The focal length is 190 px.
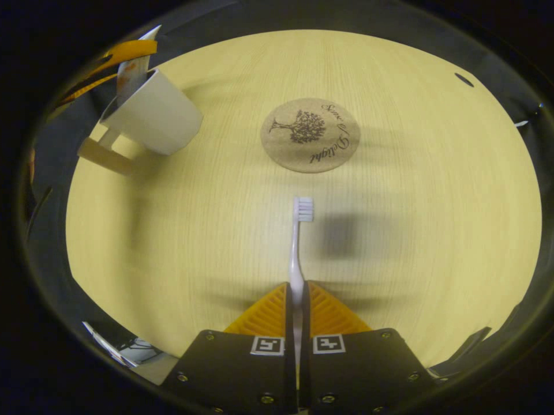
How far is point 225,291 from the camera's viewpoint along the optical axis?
157 mm

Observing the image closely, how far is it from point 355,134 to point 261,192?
0.373 feet

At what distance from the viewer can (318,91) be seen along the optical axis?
0.193m

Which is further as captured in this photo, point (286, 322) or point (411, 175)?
point (411, 175)

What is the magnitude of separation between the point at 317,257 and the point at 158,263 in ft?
0.586

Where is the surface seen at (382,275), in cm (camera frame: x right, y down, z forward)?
(8.7, 6.3, 13.0)

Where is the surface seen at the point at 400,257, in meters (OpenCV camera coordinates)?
(0.103, 0.045, 0.130)

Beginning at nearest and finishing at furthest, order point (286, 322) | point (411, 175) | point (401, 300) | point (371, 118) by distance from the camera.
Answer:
point (286, 322) → point (401, 300) → point (411, 175) → point (371, 118)

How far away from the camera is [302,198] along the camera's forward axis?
162mm

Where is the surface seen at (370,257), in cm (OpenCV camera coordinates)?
(7.6, 4.5, 13.7)

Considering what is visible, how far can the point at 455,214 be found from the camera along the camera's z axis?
122 millimetres

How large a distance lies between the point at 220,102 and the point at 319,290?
0.281m

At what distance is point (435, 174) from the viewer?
136 mm

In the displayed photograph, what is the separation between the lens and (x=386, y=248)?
13.5 centimetres

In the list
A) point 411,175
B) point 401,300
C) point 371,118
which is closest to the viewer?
point 401,300

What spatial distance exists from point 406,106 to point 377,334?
0.257m

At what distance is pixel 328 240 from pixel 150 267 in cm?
21.1

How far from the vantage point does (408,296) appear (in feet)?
0.391

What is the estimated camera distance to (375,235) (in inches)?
5.51

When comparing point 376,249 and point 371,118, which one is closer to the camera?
point 376,249

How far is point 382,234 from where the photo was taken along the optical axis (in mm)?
139

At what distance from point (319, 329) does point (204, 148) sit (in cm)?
22.2

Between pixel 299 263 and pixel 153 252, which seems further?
pixel 153 252
